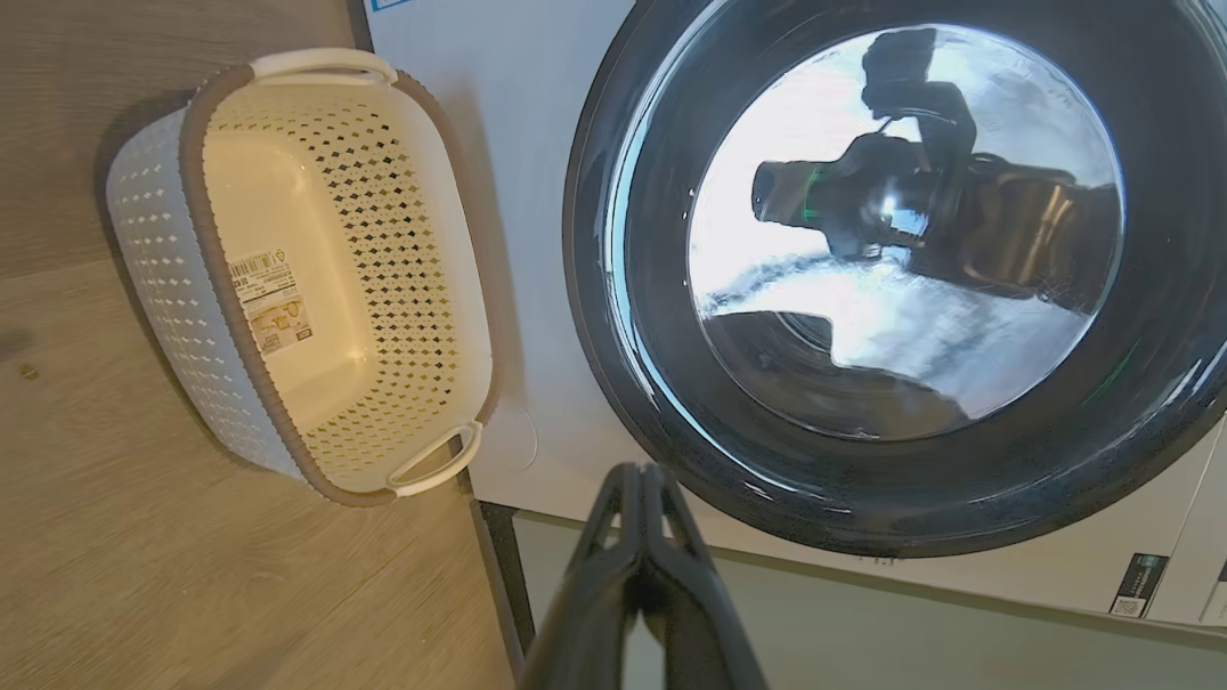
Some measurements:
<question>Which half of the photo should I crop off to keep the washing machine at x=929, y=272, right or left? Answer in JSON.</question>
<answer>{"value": "left"}</answer>
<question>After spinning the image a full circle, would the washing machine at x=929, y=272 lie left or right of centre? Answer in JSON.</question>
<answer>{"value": "right"}</answer>
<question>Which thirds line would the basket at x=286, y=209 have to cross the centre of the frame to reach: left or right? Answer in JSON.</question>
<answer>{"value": "right"}</answer>
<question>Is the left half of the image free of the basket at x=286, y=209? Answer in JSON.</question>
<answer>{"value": "no"}</answer>
